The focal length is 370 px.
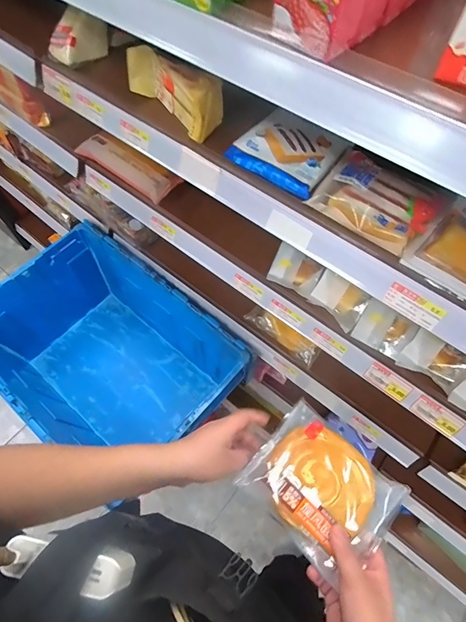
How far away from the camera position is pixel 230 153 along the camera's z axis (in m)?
0.488

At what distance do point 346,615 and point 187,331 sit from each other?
2.282ft

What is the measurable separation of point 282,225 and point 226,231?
29.3 cm

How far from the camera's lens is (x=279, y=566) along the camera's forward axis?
1067 millimetres

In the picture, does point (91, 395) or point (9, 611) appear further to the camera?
point (91, 395)

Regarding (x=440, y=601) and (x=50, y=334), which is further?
(x=440, y=601)

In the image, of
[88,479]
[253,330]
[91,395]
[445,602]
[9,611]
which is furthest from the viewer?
[445,602]

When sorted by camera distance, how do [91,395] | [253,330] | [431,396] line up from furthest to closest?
[91,395] > [253,330] > [431,396]

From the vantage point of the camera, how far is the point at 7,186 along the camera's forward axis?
1.603 metres

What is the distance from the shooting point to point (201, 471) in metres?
0.485

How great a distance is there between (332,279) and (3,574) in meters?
0.528

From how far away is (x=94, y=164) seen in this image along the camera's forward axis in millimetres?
804

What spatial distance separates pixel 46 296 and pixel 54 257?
13.2 cm

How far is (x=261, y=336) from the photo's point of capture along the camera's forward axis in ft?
2.714

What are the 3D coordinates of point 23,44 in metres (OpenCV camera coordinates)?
(-0.544, -0.690, 0.952)

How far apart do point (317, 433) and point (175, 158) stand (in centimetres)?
44.4

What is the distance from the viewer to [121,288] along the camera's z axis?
3.935 feet

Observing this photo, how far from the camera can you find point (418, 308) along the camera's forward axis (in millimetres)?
420

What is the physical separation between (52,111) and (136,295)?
54.2cm

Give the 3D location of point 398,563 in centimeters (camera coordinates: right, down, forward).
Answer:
(61.5, 93.3, 136.0)

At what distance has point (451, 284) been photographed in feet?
1.305

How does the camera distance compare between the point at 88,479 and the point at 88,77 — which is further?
the point at 88,77

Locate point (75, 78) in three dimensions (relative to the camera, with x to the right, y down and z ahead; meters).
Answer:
(-0.271, -0.399, 0.630)
